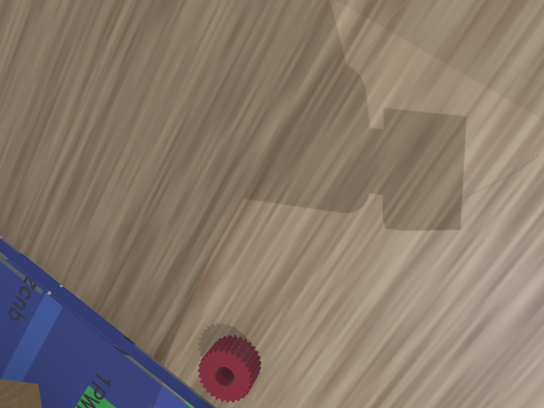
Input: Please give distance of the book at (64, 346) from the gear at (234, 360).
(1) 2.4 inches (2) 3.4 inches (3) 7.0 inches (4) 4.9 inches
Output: 2
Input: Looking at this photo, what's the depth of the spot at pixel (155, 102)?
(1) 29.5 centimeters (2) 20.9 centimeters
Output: 2
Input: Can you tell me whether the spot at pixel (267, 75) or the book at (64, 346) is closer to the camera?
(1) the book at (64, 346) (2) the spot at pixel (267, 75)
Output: 2
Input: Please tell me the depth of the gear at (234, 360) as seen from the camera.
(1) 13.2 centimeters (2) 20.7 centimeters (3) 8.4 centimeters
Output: 2
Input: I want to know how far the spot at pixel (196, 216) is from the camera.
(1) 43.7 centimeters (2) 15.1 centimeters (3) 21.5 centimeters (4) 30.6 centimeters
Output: 3
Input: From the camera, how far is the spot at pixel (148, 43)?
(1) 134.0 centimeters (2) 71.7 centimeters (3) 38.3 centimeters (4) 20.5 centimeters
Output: 4
